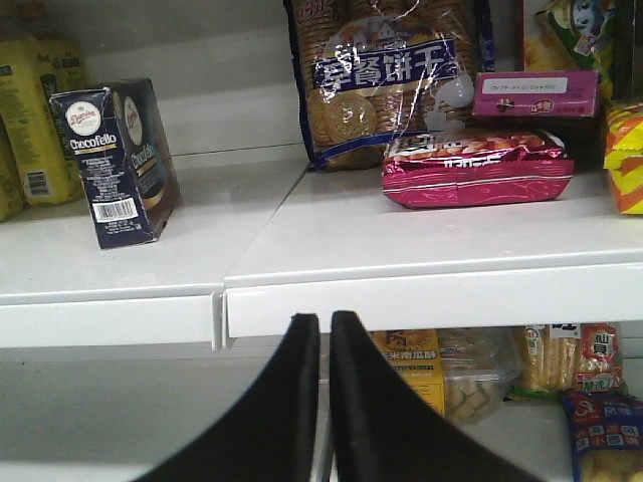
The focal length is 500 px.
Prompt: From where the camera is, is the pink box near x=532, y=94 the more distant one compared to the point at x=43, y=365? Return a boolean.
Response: false

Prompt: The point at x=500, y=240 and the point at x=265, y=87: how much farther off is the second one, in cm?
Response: Just about 31.6 centimetres.

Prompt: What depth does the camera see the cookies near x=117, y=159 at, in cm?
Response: About 36.8 centimetres from the camera.

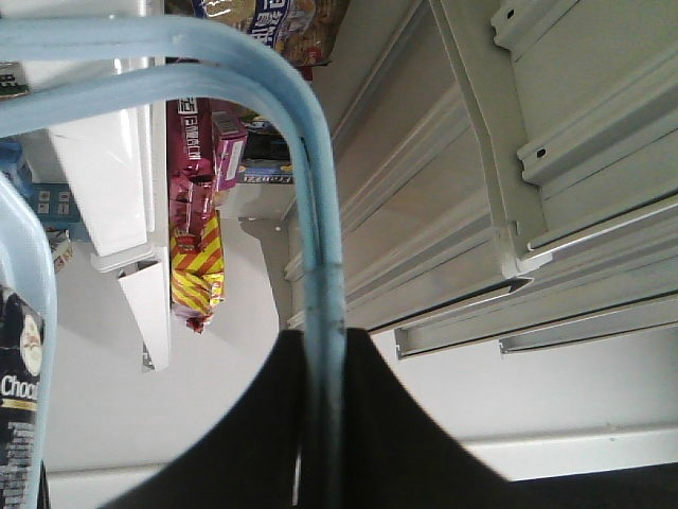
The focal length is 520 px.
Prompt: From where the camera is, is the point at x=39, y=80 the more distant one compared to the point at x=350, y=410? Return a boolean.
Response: true

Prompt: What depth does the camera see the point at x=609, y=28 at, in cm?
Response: About 34.1 centimetres from the camera.

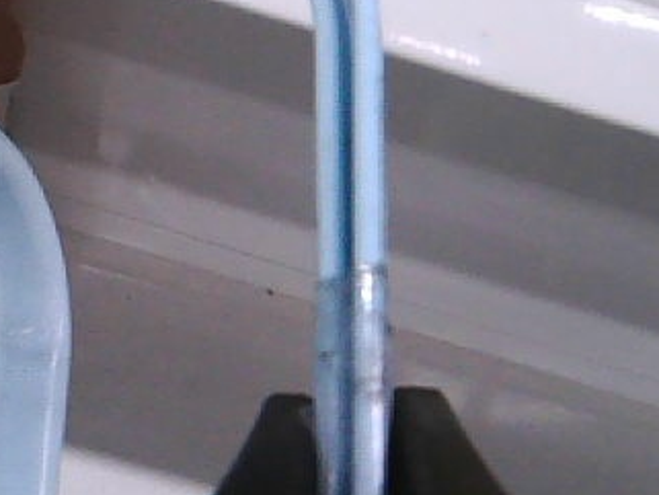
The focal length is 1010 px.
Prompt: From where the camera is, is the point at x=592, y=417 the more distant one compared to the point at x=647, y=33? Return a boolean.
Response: true

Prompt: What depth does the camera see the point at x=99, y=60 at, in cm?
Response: About 57.1 centimetres from the camera.

